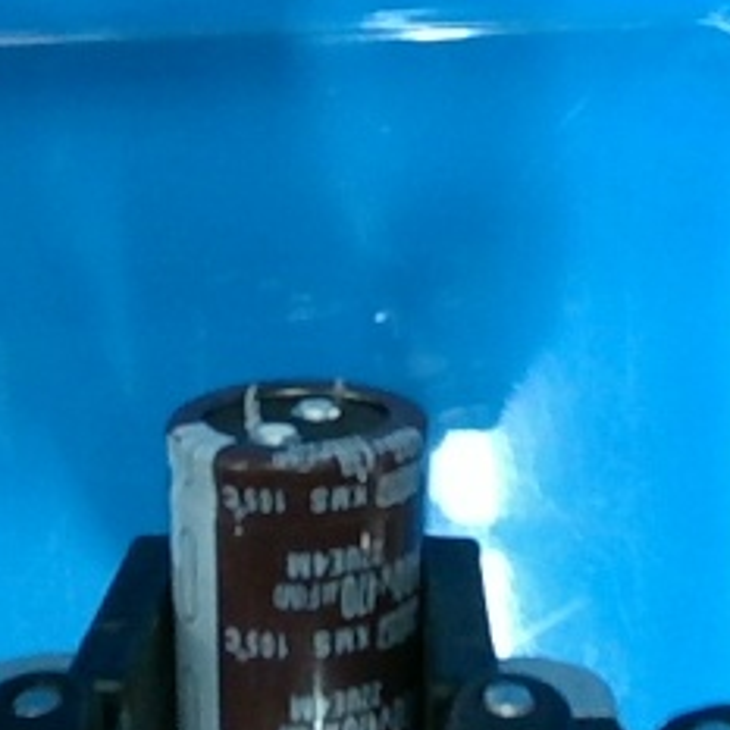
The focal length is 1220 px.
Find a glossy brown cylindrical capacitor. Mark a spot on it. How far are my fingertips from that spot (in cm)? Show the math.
Where the fingertips would meet: pixel (300, 657), depth ≈ 16.4 cm
Glossy brown cylindrical capacitor: pixel (292, 618), depth ≈ 12.8 cm
Forward = object depth - fingertip depth = 12.8 - 16.4 = -3.6 cm
Right of the fingertips ≈ 0.2 cm
Down from the fingertips ≈ -1.8 cm
Total distance = √(forward² + right² + down²) = √((-3.6)² + 0.2² + (-1.8)²) = 4.0 cm
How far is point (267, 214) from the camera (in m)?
0.163
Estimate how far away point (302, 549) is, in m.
0.127
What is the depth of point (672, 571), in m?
0.180
